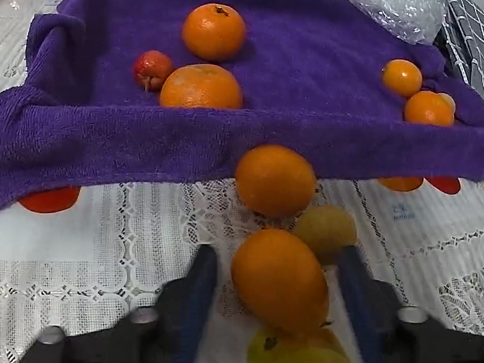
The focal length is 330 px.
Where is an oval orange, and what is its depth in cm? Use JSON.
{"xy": [280, 279], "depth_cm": 10.5}
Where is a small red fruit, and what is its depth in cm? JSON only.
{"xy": [152, 67], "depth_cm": 16.5}
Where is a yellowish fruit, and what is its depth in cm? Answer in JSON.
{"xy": [325, 232], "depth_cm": 12.9}
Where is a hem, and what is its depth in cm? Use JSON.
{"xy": [212, 140], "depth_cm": 13.6}
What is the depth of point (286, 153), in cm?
14.3
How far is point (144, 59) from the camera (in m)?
0.165
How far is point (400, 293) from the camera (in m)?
0.144
